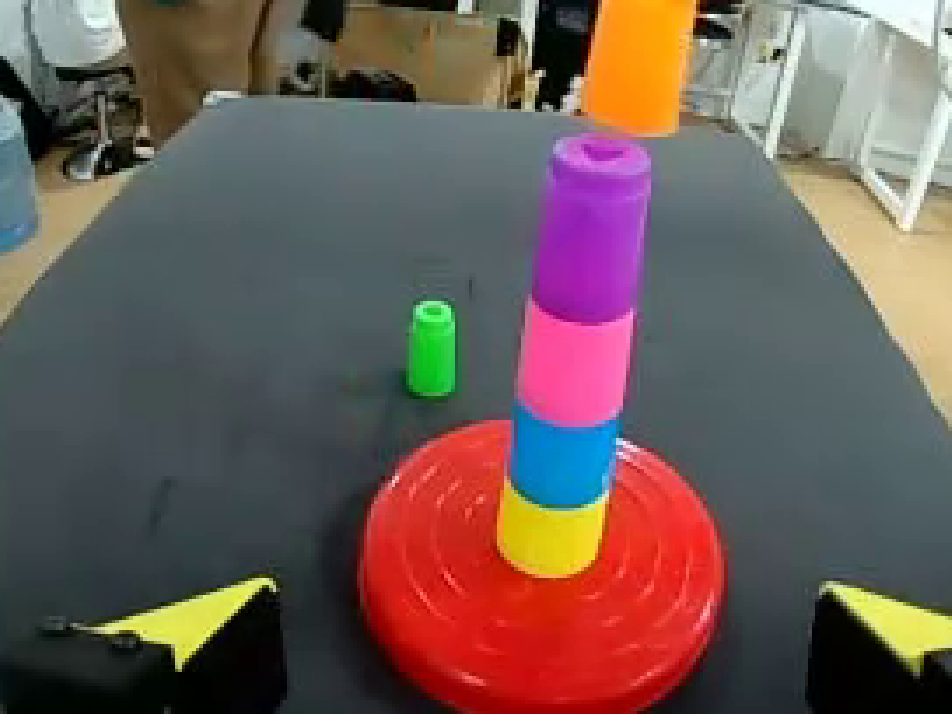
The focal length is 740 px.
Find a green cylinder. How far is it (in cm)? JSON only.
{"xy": [432, 348], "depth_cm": 41.9}
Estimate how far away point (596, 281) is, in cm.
23.5
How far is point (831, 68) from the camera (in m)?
2.819
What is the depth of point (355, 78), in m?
1.624
